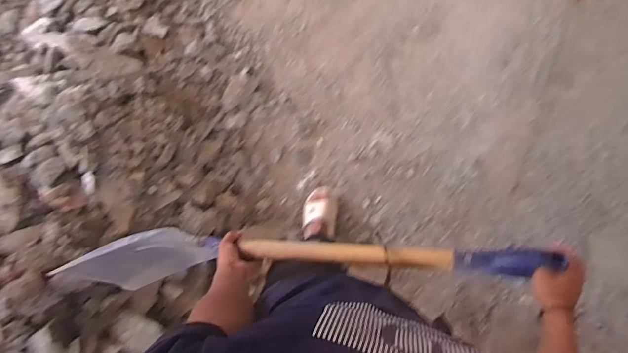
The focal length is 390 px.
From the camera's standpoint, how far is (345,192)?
1.503m

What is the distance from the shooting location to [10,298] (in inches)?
42.87

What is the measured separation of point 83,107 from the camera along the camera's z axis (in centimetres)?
128.5

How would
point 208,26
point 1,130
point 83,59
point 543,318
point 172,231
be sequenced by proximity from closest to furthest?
1. point 543,318
2. point 172,231
3. point 1,130
4. point 83,59
5. point 208,26

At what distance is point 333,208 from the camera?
4.628ft

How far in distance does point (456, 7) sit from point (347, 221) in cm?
97.3

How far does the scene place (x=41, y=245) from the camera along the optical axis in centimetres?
116.6

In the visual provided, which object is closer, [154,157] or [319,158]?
[154,157]

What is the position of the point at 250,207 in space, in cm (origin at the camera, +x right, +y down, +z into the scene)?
(-24.0, 11.9, 147.3)

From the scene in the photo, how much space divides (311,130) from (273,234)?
1.449ft

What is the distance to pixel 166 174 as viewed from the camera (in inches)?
53.07

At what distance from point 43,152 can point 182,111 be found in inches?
18.33

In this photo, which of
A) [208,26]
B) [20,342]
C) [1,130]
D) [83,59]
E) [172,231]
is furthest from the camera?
[208,26]

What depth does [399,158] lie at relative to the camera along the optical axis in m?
1.509

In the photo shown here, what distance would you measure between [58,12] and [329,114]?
1.168 meters

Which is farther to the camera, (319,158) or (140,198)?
(319,158)

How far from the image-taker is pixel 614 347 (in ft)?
4.291

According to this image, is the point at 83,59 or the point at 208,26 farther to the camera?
the point at 208,26

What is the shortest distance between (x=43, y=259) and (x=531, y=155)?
1654 millimetres

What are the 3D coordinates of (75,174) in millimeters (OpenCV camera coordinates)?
(-769, -7, 1255)

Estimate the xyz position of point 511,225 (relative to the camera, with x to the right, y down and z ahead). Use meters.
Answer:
(0.723, 0.180, 1.423)

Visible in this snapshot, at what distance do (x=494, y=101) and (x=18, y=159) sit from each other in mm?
1671

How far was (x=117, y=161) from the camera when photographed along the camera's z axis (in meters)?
1.314
